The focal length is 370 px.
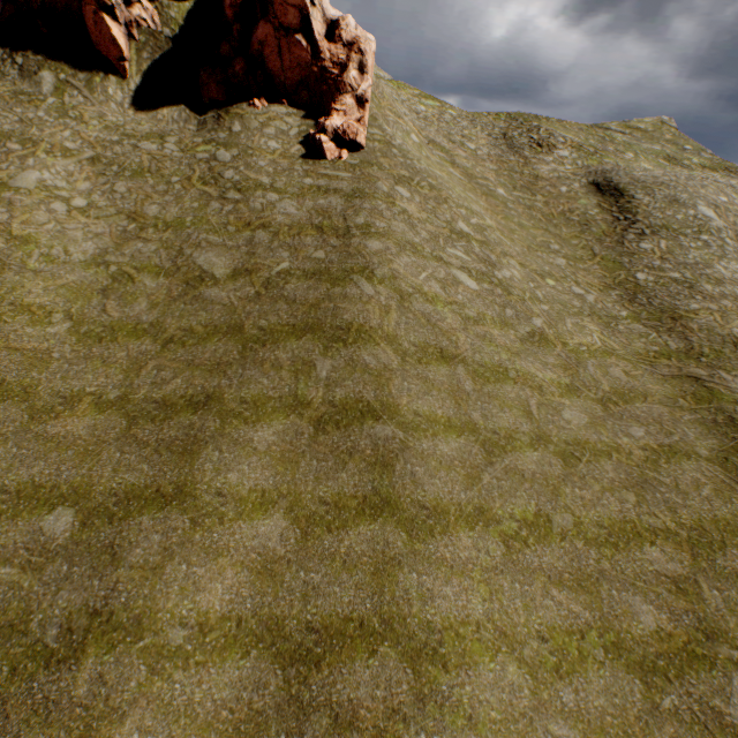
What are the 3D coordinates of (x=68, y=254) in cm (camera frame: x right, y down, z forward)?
(-1252, -478, 1538)

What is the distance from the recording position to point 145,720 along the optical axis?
25.6 ft

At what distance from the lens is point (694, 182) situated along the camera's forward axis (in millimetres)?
31500

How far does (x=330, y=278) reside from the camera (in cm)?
1581

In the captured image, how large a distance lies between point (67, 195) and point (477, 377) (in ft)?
66.5

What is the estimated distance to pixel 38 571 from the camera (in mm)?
9391

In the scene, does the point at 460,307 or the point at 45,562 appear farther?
the point at 460,307

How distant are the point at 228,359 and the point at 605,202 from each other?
31916 mm

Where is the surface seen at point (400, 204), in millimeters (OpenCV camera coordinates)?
(1721, -8920, 20031)

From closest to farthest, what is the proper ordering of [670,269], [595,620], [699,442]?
[595,620], [699,442], [670,269]

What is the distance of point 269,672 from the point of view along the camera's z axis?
858 cm

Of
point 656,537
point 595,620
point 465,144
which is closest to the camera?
point 595,620

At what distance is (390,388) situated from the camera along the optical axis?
1334 centimetres

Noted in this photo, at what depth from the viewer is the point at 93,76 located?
20656mm

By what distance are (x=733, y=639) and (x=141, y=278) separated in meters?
23.2

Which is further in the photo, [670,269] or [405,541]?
[670,269]

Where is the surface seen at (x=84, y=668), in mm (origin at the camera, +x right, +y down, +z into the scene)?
(-6337, 6671, 8227)

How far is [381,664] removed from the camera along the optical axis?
28.5ft

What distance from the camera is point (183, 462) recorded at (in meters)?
11.2

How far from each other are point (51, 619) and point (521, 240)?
2787cm

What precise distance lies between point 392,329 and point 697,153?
5832cm

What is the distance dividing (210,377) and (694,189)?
39.7 m

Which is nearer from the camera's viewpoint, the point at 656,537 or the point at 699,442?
the point at 656,537
